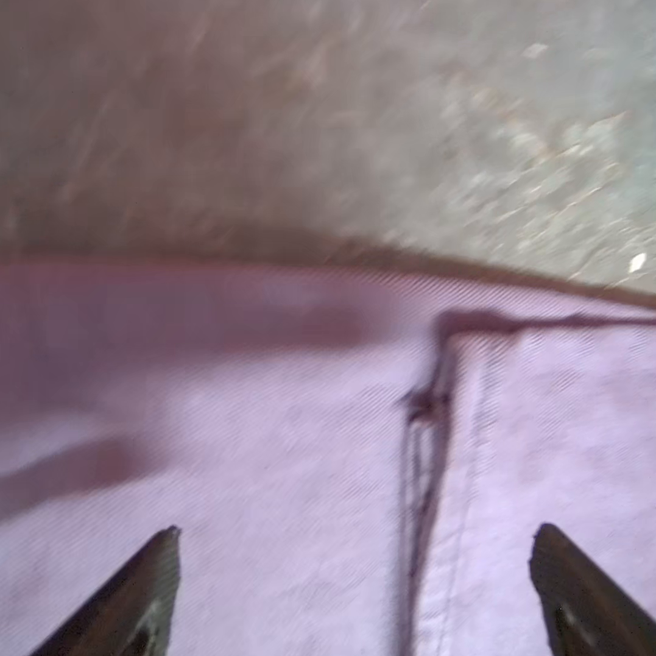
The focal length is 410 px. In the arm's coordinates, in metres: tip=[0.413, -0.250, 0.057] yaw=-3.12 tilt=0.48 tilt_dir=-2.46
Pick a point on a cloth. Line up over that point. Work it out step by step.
Cloth: pixel (358, 426)
Where the gripper would land: (304, 465)
Offset right in the image ≈ 0.018 m
Offset up in the image ≈ 0.009 m
Image right, in the arm's axes = (cos(yaw), sin(yaw)) = (cos(-3.12), sin(-3.12)) = (-1.000, -0.022)
Image up, in the arm's axes = (-sin(yaw), cos(yaw)) = (0.022, -1.000)
Move = offset right × image right + offset up × image up = 0.018 × (-1.000, -0.022) + 0.009 × (0.022, -1.000) = (-0.018, -0.009) m
New position = tip + move = (0.413, -0.250) + (-0.018, -0.009) = (0.395, -0.259) m
Distance to move = √((-0.018)² + (-0.009)²) = 0.02012 m
Lined up already (within 0.02 m)? 0.02012 ≥ 0.02, so no
